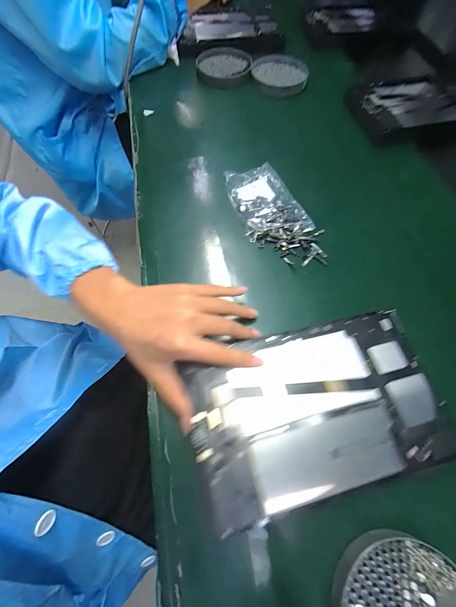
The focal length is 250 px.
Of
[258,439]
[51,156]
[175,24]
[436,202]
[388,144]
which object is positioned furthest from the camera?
[51,156]

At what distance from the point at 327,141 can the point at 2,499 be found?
1.947 ft

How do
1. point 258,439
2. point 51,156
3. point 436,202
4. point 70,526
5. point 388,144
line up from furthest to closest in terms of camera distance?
point 51,156
point 388,144
point 436,202
point 70,526
point 258,439

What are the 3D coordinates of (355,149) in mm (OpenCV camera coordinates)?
(211, -257, 418)

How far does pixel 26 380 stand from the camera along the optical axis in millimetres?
292

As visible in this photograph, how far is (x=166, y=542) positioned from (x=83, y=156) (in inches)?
32.09

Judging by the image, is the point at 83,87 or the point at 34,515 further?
the point at 83,87

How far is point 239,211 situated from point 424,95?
48.3 centimetres

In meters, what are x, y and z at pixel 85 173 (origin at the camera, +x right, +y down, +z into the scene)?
(-0.374, -0.342, 0.659)

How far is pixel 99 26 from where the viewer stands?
0.458 meters

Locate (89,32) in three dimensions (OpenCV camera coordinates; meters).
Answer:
(-0.249, -0.488, 0.453)

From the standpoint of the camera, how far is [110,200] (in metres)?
0.782

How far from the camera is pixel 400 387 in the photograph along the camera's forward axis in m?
0.252

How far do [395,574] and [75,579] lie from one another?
346mm

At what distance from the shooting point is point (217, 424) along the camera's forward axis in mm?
230

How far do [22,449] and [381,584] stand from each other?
318 millimetres

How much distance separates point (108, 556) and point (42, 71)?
2.902ft

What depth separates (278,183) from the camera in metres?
0.394

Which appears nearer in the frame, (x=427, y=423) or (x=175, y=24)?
(x=427, y=423)

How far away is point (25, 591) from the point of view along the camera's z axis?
207mm

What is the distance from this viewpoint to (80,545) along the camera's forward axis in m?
0.279

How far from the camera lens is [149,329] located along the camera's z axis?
227mm

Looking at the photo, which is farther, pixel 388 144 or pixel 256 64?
pixel 256 64
